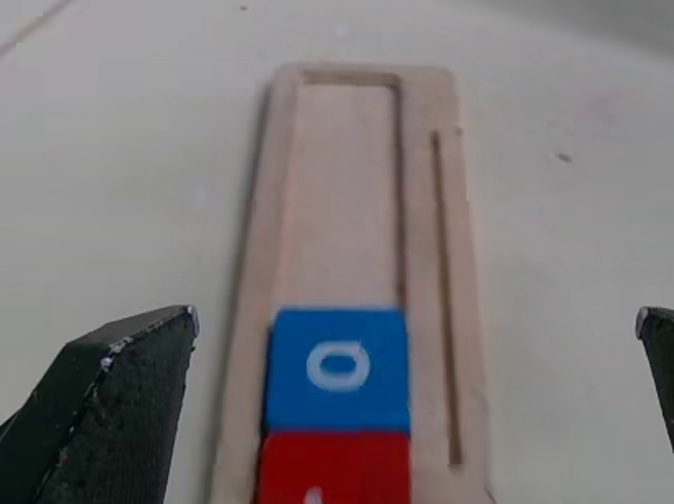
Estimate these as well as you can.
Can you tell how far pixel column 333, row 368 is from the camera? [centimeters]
Roughly 13.9 cm.

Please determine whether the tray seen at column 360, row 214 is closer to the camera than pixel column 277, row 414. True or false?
False.

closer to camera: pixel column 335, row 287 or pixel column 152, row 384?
Pixel column 152, row 384.

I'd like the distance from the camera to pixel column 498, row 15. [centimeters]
Roughly 23.3 cm.

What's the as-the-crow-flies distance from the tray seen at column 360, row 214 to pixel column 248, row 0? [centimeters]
Roughly 10.7 cm.

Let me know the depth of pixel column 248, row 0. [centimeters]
Roughly 23.6 cm.

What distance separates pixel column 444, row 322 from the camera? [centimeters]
Roughly 15.6 cm.

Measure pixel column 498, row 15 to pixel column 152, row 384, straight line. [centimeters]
Roughly 19.8 cm.

